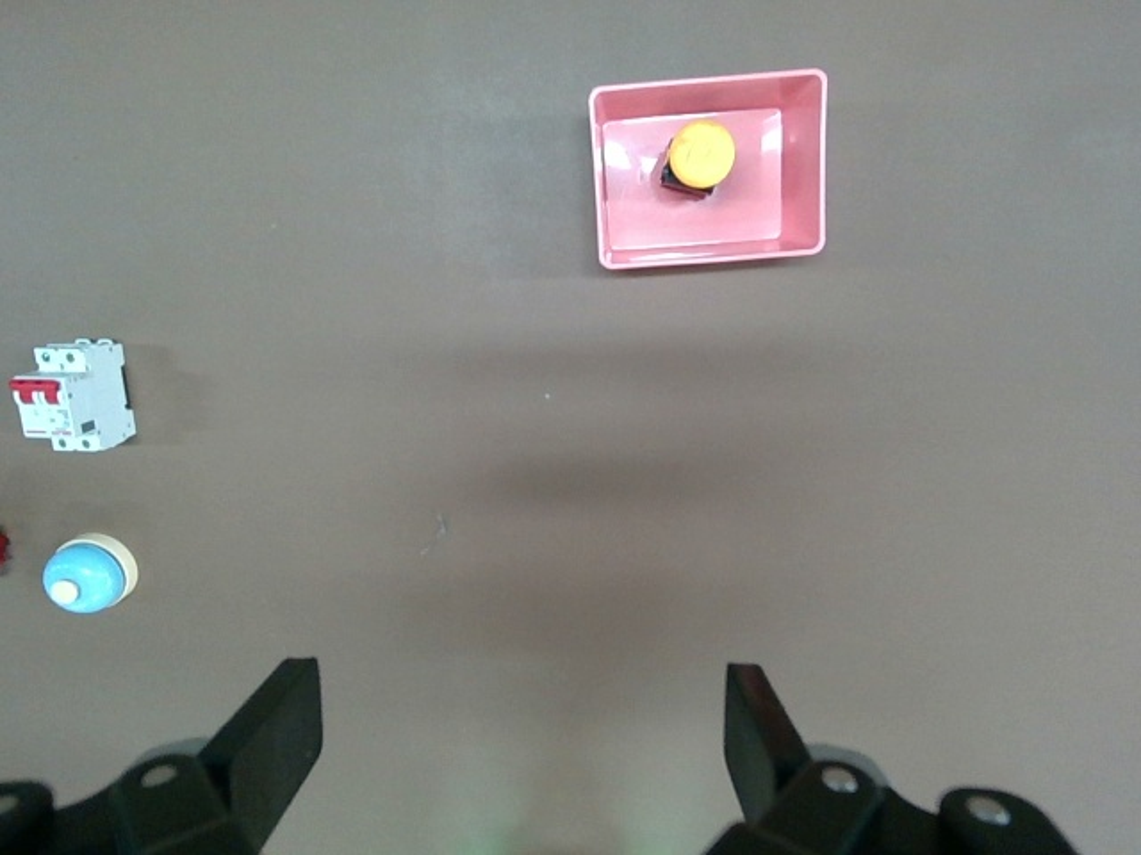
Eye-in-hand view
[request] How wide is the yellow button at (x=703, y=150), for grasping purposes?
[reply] Approx. 0.038 m
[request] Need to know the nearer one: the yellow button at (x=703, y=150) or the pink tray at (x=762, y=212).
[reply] The yellow button
